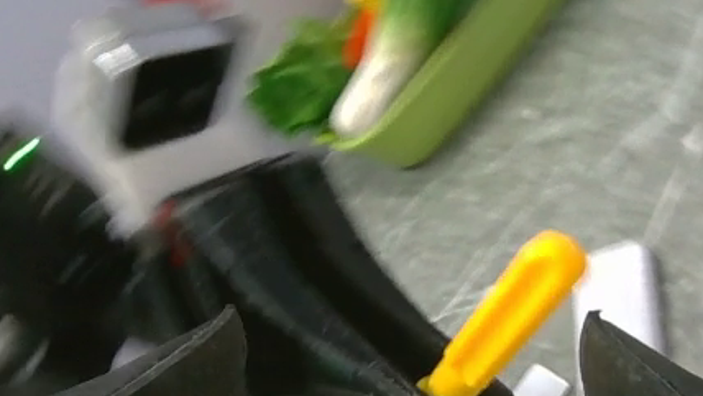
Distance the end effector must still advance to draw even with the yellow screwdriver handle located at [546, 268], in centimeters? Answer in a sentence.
I'd say 2.3 centimetres.
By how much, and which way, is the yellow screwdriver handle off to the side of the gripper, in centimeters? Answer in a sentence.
That's 3.5 centimetres to the right.
